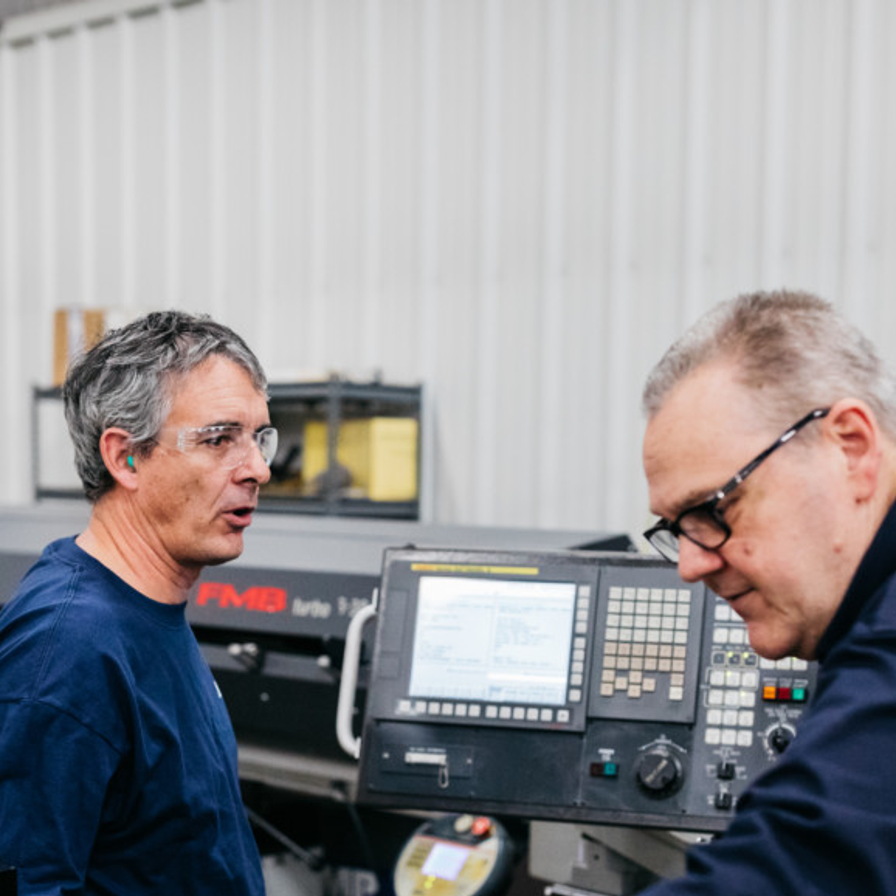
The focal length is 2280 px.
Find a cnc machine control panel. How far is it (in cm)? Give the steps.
Location: (568, 690)
Edge pixels: (371, 672), (802, 712)
Size in the image = √((802 − 371)² + (712 − 672)²) = 433 px
Physical size ≈ 51.0 cm
Distance = focal length × physical size ÷ size in the image = 2280 × 51.0 ÷ 433 = 268.5 cm
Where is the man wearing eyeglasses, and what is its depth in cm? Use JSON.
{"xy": [124, 690], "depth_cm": 228.5}
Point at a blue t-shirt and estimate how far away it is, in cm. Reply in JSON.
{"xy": [99, 758], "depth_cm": 224.7}
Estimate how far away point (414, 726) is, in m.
2.709
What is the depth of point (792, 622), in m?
1.852
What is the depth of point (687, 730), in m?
2.615
